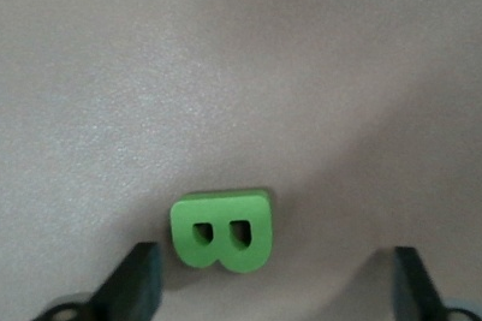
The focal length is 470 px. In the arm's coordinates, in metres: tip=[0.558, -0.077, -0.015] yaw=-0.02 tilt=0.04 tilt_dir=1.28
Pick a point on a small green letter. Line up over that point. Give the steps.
Small green letter: at (220, 225)
Spot straight below the gripper: (276, 273)
Gap right in the picture ≈ -0.015 m
Gap up in the picture ≈ 0.024 m
Picture right, in the arm's axes = (cos(yaw), sin(yaw)) = (cos(-0.02), sin(-0.02)) = (1.000, -0.020)
Picture up, in the arm's axes = (-sin(yaw), cos(yaw)) = (0.020, 1.000)
Move = gap right × picture right + gap up × picture up = -0.015 × (1.000, -0.020) + 0.024 × (0.020, 1.000) = (-0.015, 0.024) m
Target = tip + move = (0.558, -0.077) + (-0.015, 0.024) = (0.543, -0.053) m
Length of the move = √((-0.015)² + 0.024²) = 0.028 m
Lined up before moving (within 0.02 m)? 0.028 ≥ 0.02, so no
